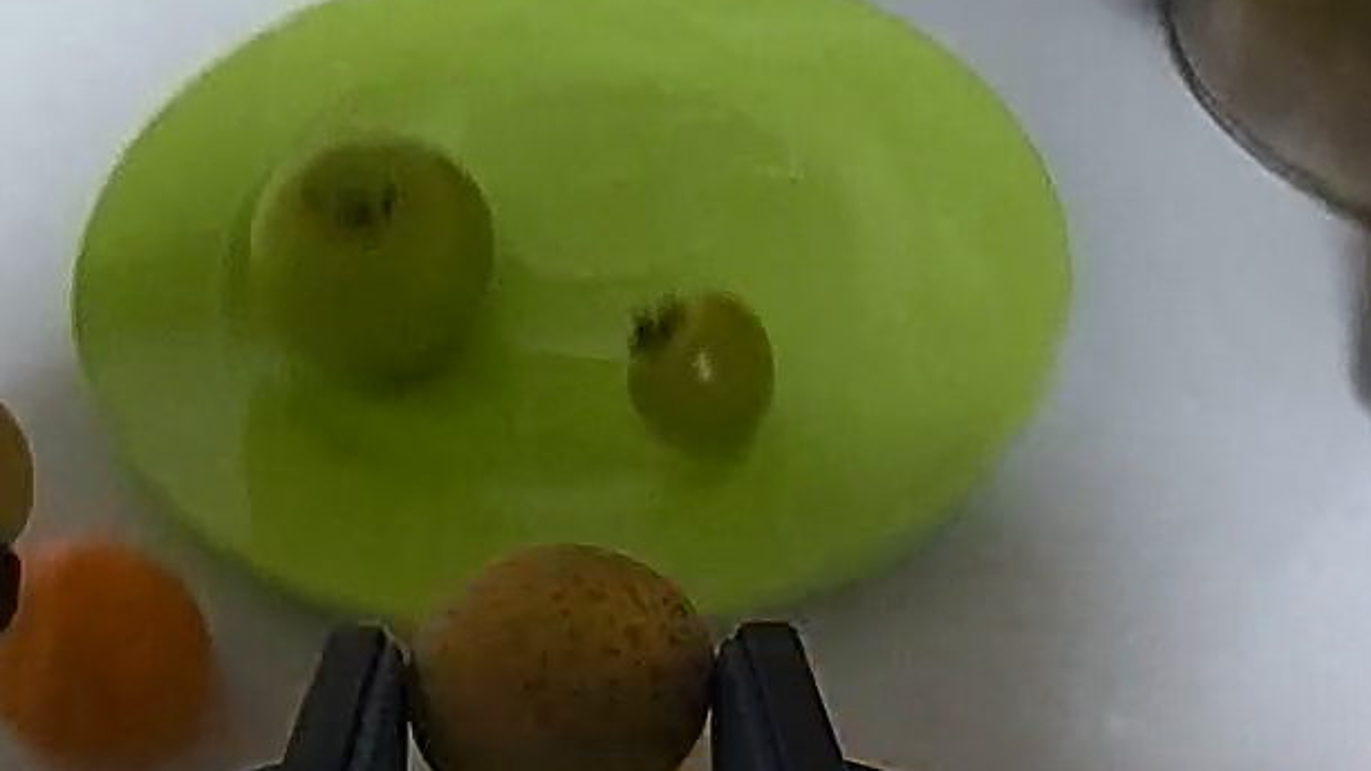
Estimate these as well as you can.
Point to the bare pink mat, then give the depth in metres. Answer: not in this picture
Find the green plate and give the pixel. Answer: column 854, row 142
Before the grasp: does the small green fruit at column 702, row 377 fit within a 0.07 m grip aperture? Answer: yes
